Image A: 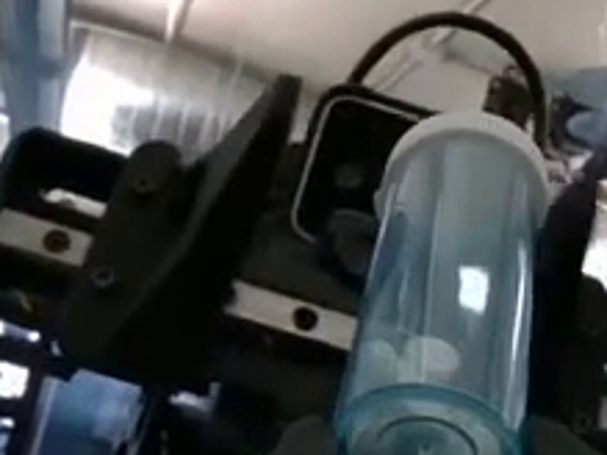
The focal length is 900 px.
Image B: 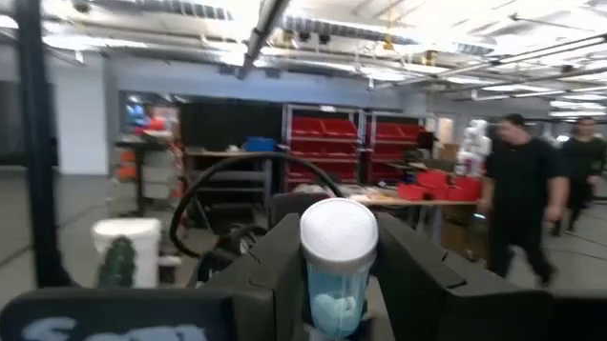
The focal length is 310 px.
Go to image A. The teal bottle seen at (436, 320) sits 10.7 cm from the camera.
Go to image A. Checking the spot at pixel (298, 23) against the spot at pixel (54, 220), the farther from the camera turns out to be the spot at pixel (298, 23).
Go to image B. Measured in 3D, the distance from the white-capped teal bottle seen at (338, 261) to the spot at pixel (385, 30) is 463.7 cm.
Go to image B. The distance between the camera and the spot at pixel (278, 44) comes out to 471.8 cm.
